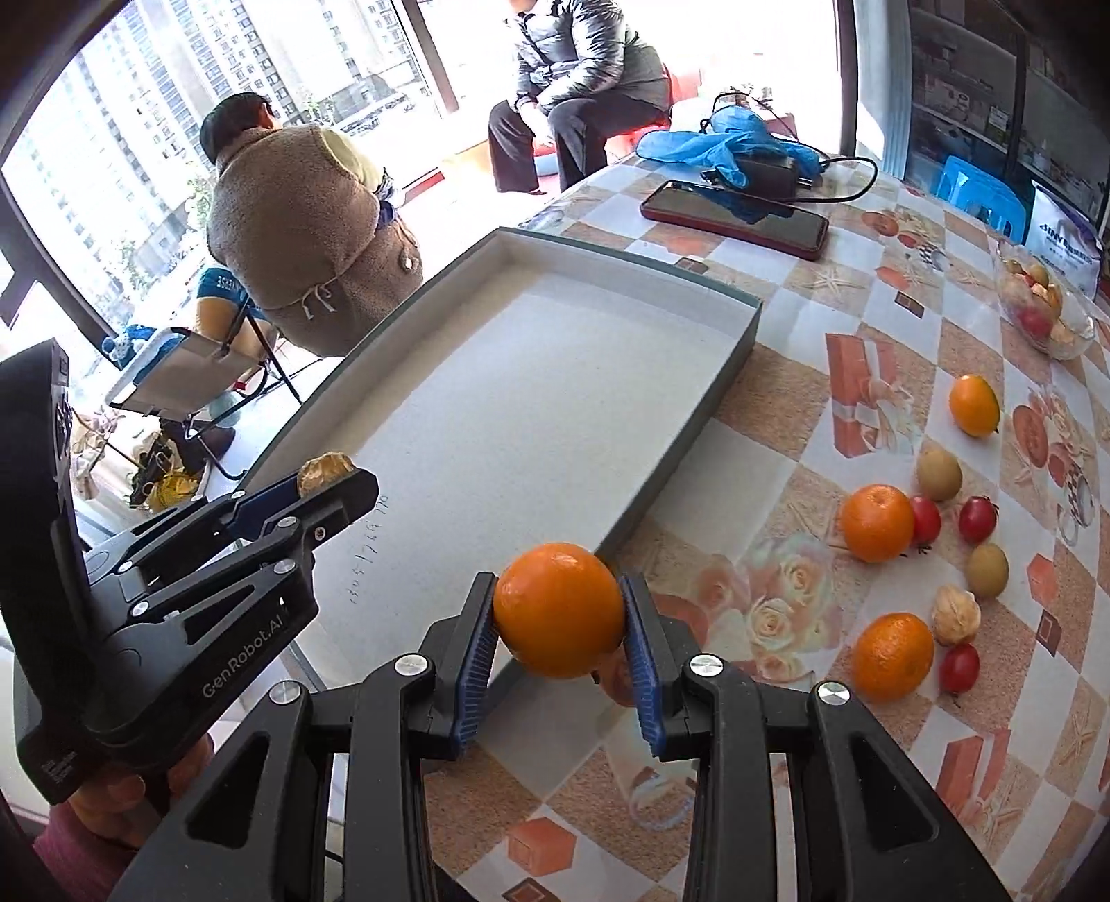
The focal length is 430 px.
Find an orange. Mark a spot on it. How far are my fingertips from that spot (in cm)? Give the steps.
Where the fingertips would meet: at (563, 591), depth ≈ 12.9 cm
Orange: at (556, 599), depth ≈ 9.7 cm
Ahead = object depth − fingertip depth = 9.7 − 12.9 = -3.2 cm
Right of the fingertips ≈ -0.2 cm
Down from the fingertips ≈ -0.7 cm
Straight-line distance = √(ahead² + right² + down²) = √((-3.2)² + (-0.2)² + (-0.7)²) = 3.3 cm
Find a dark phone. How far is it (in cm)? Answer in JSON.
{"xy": [719, 211], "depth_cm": 29.7}
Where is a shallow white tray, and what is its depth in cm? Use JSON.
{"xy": [533, 396], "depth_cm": 24.3}
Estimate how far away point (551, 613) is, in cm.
9.6
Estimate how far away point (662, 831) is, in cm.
12.5
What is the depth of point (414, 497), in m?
0.226
